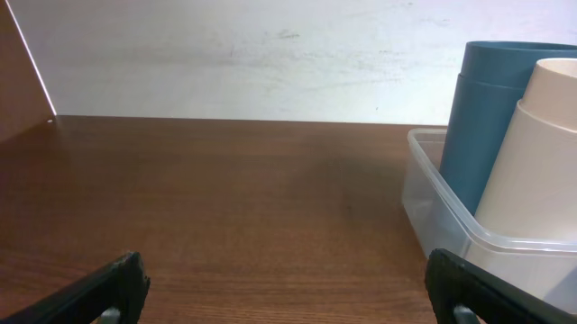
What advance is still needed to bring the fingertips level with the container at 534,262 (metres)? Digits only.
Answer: 0.090
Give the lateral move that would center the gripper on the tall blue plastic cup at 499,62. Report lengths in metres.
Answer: right by 0.180
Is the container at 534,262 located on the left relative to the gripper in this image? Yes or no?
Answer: no
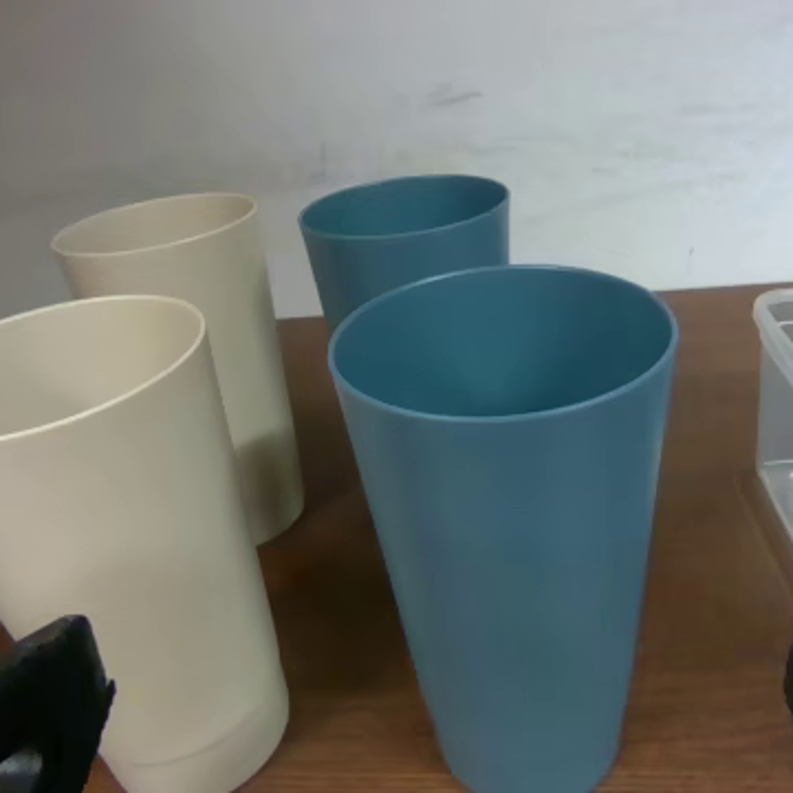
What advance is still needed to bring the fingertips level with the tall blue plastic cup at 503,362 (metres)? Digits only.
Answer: 0.151
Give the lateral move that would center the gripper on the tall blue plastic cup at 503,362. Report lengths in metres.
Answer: right by 0.017
